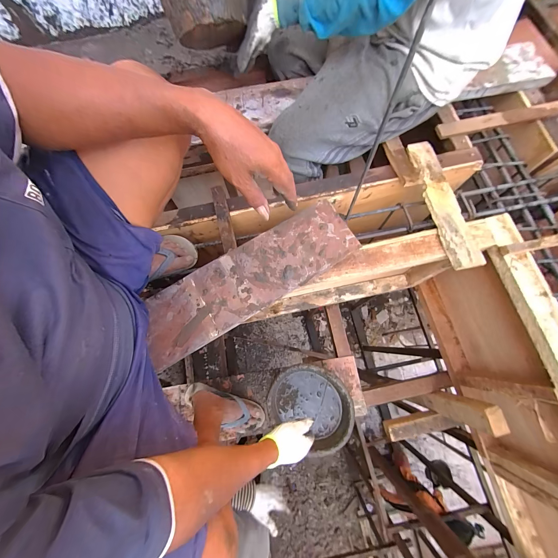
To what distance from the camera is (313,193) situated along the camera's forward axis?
2.120 ft

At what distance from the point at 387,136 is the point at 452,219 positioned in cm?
26.8

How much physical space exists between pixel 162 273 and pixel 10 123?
0.382m

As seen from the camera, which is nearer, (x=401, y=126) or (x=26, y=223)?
(x=26, y=223)

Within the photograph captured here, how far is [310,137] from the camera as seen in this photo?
24.58 inches

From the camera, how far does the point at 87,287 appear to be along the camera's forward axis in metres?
0.297

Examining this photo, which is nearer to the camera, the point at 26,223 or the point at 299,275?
the point at 26,223

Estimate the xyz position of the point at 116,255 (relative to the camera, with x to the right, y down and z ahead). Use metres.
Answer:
(-0.251, -0.036, 0.381)

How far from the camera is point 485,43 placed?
1.610ft

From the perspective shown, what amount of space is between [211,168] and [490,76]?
3.447 ft

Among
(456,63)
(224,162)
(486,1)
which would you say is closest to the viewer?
(224,162)

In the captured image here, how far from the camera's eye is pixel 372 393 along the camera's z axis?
89.2 cm

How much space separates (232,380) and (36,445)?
73.2cm

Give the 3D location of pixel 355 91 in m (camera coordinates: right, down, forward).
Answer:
(0.171, -0.419, 0.553)

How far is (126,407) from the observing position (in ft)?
1.222

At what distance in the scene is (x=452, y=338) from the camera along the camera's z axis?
2.838ft

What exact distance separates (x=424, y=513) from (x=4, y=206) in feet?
5.730

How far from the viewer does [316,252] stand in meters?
0.549

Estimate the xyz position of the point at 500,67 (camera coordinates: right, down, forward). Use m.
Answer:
(0.622, -0.592, 0.694)

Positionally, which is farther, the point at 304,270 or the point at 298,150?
the point at 298,150

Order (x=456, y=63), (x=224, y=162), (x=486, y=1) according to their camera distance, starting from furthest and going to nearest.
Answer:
(x=456, y=63) → (x=486, y=1) → (x=224, y=162)

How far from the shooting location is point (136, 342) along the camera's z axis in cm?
38.9

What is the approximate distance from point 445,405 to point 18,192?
1.086 m
